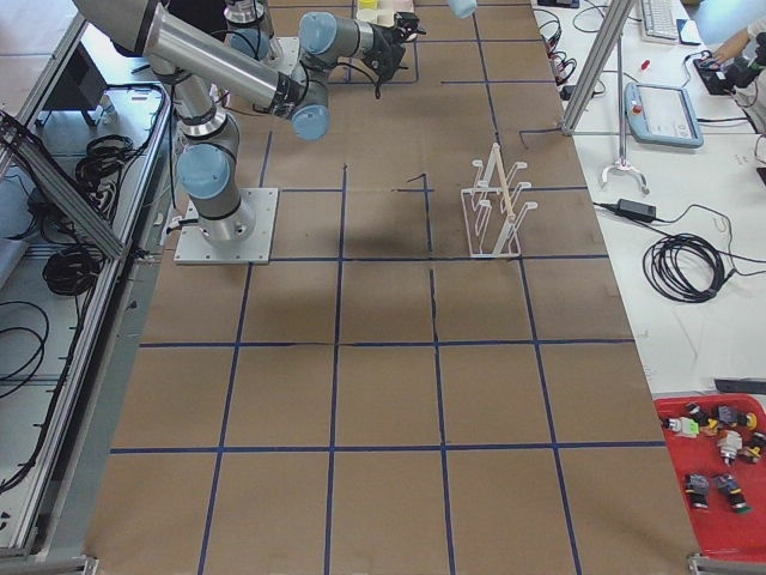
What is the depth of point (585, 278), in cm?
114.5
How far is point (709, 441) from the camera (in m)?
1.005
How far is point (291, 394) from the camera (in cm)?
100.4
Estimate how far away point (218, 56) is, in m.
0.795
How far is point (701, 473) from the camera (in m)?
0.959
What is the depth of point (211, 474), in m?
0.920
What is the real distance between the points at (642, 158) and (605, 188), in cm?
19.7
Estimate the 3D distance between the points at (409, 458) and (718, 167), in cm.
136.3
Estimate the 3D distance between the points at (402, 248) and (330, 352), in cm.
34.5
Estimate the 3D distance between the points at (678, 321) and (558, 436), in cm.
50.4
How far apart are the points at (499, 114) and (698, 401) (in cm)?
99.2
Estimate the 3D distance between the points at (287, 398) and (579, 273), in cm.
79.5
